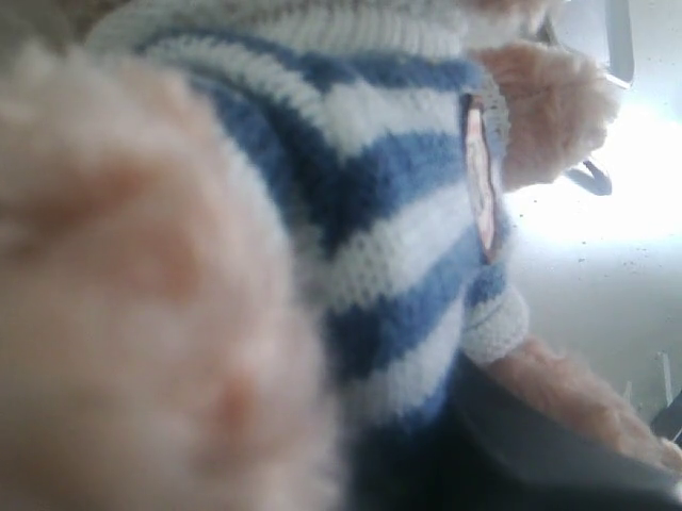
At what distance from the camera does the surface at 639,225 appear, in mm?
around 500 millimetres

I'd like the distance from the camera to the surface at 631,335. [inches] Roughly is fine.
around 18 inches

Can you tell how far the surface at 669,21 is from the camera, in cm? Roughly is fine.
around 65 centimetres

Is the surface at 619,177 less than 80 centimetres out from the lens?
yep

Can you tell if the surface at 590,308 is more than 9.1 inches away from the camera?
yep

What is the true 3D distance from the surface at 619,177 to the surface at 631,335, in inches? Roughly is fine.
around 5 inches

